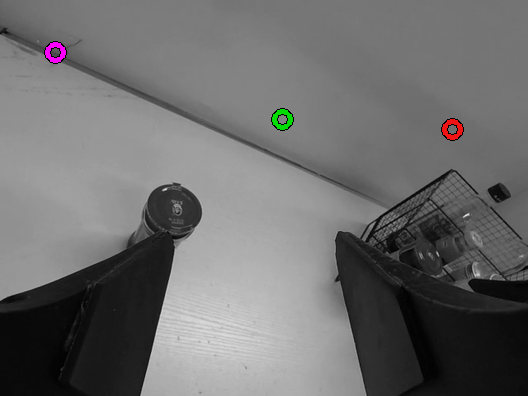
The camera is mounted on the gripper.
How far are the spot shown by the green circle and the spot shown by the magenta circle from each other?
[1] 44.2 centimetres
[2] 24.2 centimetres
[1]
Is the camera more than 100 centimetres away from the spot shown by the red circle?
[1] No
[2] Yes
[1]
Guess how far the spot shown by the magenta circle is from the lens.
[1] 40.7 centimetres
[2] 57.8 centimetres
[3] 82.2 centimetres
[2]
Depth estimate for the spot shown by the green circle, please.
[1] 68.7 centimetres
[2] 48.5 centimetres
[1]
